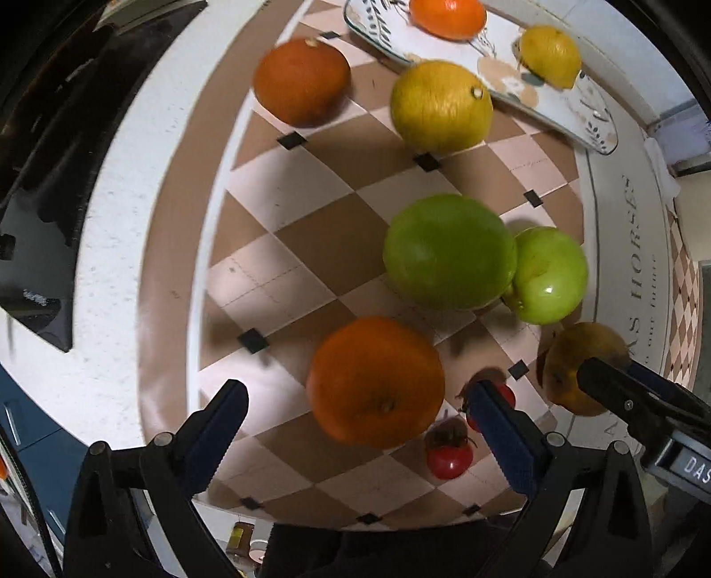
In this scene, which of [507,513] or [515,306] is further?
[507,513]

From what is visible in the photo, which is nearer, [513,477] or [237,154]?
[513,477]

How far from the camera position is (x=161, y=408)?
13.5 centimetres

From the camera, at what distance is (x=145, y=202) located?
132 millimetres

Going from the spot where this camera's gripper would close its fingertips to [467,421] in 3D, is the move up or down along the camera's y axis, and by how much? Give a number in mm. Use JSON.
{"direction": "down", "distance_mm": 42}

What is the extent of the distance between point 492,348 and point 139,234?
0.239 meters

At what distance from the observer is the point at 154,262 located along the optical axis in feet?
0.439

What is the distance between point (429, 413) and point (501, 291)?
0.202 ft

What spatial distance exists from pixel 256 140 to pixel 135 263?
111 millimetres

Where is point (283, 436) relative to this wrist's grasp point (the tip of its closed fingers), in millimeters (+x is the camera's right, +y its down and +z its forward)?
(-44, 45, 13)

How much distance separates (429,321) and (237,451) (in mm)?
142

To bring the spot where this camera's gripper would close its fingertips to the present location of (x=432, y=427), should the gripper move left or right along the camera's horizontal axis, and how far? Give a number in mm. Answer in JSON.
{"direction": "right", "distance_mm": 45}

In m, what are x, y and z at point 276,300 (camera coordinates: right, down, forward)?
(-0.044, -0.001, 0.142)

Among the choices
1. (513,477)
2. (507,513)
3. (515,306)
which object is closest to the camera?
(513,477)

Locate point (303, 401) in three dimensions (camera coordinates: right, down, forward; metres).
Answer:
(-0.031, 0.056, 0.144)

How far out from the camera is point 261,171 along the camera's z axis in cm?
14.0

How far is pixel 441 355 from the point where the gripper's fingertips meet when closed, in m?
0.052

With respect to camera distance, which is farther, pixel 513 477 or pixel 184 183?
pixel 184 183

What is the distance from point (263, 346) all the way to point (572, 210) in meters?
0.244

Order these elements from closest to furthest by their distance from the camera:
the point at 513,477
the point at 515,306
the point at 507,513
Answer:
the point at 513,477
the point at 515,306
the point at 507,513

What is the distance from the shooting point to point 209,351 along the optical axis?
0.139 meters

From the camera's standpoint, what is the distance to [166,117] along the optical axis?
0.131 metres

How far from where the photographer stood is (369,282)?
146 mm

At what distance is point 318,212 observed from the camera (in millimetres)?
143

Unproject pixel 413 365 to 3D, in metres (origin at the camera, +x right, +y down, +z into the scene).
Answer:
(0.021, 0.025, 0.105)

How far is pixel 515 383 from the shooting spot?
0.513 feet

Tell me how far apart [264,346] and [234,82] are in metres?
0.187
